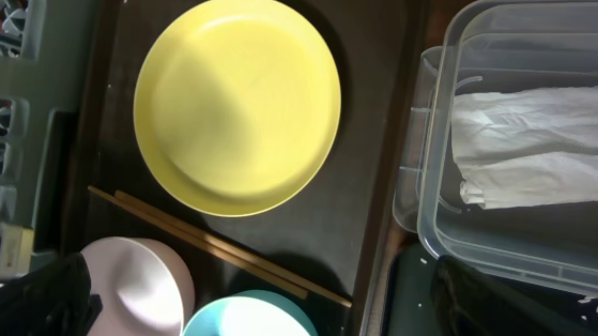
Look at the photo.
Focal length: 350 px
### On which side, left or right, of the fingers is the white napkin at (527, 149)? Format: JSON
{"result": "right"}

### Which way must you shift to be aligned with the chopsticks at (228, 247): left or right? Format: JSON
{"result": "left"}

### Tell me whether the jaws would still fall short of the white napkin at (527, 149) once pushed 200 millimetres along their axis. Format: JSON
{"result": false}

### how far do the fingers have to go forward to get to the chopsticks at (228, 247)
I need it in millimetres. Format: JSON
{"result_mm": 175}

